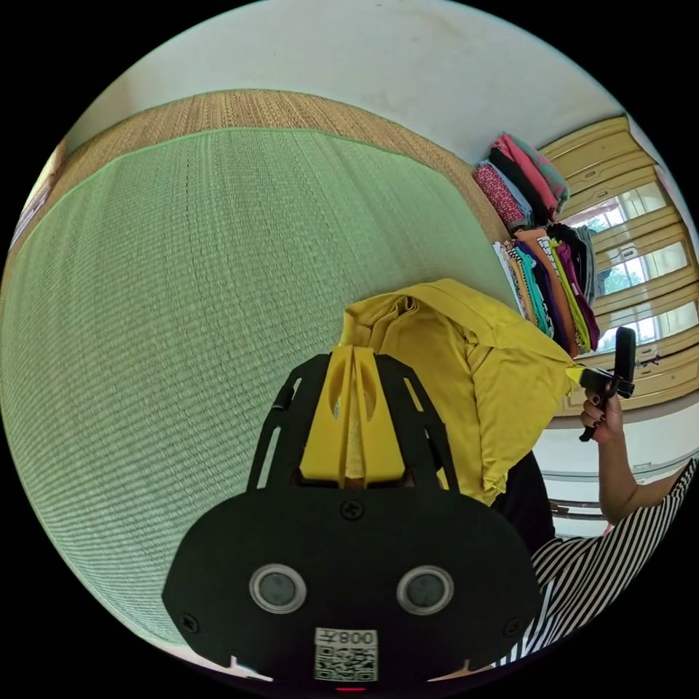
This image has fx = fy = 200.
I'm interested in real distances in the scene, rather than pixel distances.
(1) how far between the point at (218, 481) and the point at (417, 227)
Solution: About 0.369 metres.
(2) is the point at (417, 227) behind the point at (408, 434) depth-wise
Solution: Yes.
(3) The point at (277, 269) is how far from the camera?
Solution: About 0.155 metres.
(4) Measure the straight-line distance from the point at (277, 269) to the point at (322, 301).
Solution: About 0.047 metres.
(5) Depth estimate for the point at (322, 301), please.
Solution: About 0.172 metres.
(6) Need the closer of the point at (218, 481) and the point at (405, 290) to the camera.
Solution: The point at (218, 481).
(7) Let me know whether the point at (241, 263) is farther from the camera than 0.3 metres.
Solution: No.
